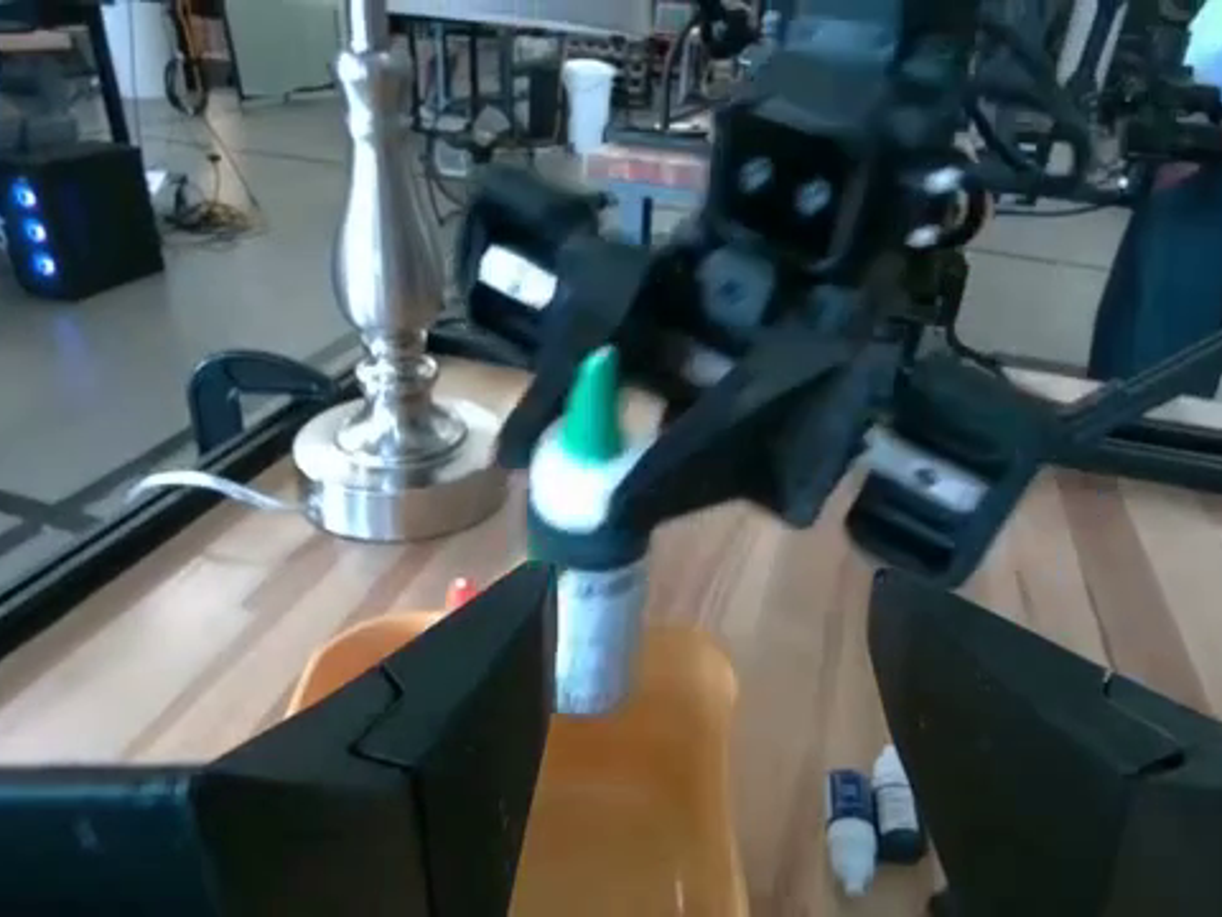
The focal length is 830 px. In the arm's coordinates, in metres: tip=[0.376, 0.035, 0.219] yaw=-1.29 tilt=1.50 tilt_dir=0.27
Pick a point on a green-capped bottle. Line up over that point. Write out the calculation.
Green-capped bottle: at (586, 510)
Going straight down, the gripper lands: below the picture
Offset right in the picture ≈ -0.023 m
Offset up in the picture ≈ 0.074 m
Picture right, in the arm's axes = (cos(yaw), sin(yaw)) = (cos(-1.29), sin(-1.29)) = (0.277, -0.961)
Picture up, in the arm's axes = (-sin(yaw), cos(yaw)) = (0.961, 0.277)
Move = offset right × picture right + offset up × picture up = -0.023 × (0.277, -0.961) + 0.074 × (0.961, 0.277) = (0.065, 0.043) m
Target = tip + move = (0.376, 0.035) + (0.065, 0.043) = (0.441, 0.078) m
Length of the move = √(0.065² + 0.043²) = 0.078 m
Lined up before the move (within 0.02 m)? 0.078 ≥ 0.02, so no
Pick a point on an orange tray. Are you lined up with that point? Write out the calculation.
Orange tray: at (650, 739)
Going straight down, the gripper lands: below the picture
Offset right in the picture ≈ 0.002 m
Offset up in the picture ≈ 0.155 m
Picture right, in the arm's axes = (cos(yaw), sin(yaw)) = (cos(-1.29), sin(-1.29)) = (0.277, -0.961)
Picture up, in the arm's axes = (-sin(yaw), cos(yaw)) = (0.961, 0.277)
Move = offset right × picture right + offset up × picture up = 0.002 × (0.277, -0.961) + 0.155 × (0.961, 0.277) = (0.150, 0.041) m
Target = tip + move = (0.376, 0.035) + (0.150, 0.041) = (0.526, 0.076) m
Length of the move = √(0.150² + 0.041²) = 0.156 m
Lined up (within 0.02 m)? 0.156 ≥ 0.02, so no
